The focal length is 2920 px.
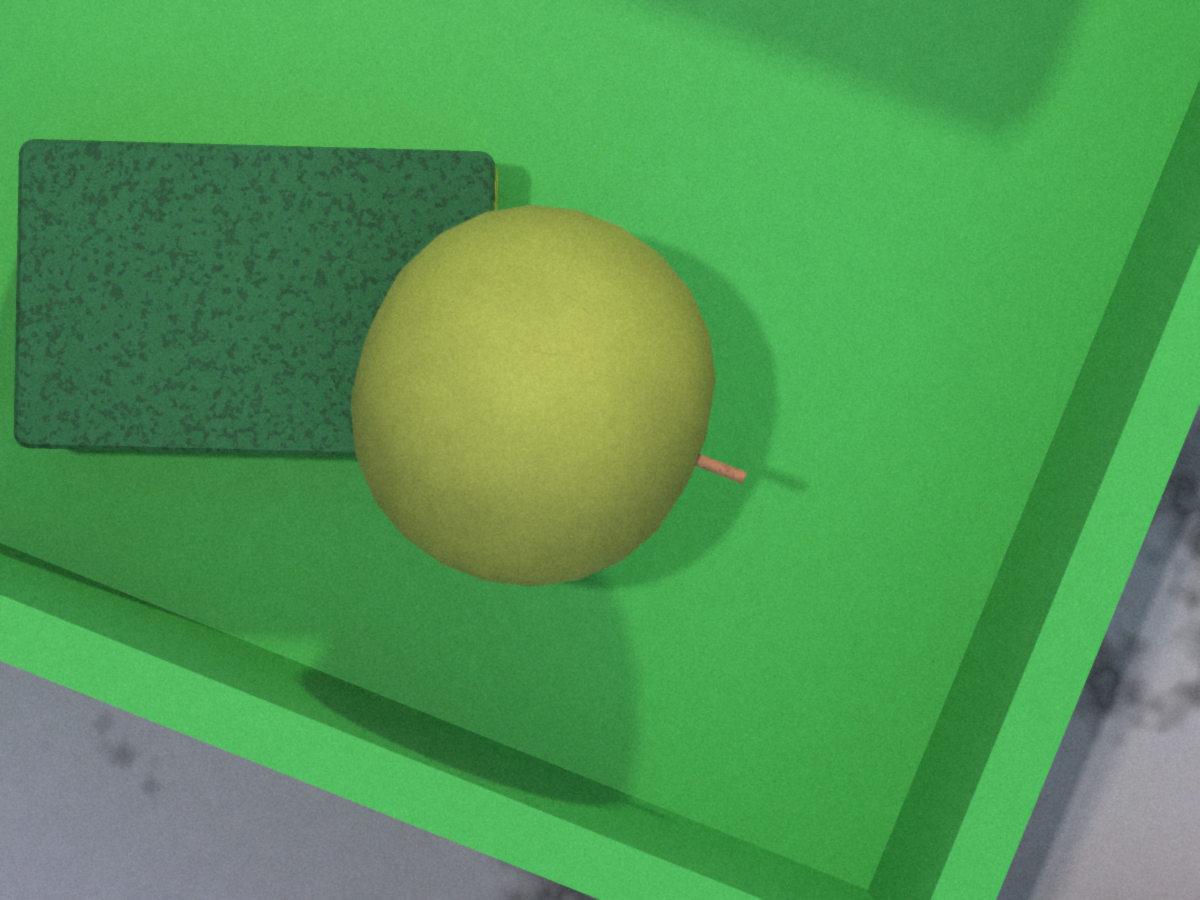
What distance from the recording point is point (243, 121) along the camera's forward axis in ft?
2.137

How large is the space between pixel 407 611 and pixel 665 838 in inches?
3.28

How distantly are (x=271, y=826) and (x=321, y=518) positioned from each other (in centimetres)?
7.1

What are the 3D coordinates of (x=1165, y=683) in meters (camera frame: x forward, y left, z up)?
(0.663, -0.128, -0.053)

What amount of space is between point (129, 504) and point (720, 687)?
13.9cm

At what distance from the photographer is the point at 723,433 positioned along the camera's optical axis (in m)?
0.656

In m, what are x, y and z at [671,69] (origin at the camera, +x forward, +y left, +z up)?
(0.653, -0.016, 0.085)

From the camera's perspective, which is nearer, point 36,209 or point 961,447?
point 36,209

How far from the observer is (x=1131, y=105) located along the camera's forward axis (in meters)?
0.655

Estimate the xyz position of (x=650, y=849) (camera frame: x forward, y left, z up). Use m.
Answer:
(0.593, -0.010, -0.081)

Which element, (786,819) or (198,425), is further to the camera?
(786,819)

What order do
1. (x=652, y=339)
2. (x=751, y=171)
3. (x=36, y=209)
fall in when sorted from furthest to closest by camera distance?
(x=751, y=171) > (x=36, y=209) > (x=652, y=339)

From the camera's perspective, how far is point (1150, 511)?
0.586m

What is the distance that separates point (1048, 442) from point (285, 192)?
0.180 metres

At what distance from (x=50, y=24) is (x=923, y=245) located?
0.658ft

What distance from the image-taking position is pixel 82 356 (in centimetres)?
61.4

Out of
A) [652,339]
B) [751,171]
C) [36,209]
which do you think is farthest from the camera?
[751,171]

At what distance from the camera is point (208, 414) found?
24.19 inches

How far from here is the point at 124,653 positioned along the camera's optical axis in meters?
0.583

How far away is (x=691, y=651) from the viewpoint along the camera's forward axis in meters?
0.658

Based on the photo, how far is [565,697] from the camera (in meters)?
0.657

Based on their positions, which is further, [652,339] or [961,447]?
[961,447]

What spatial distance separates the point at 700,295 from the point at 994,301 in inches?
2.60
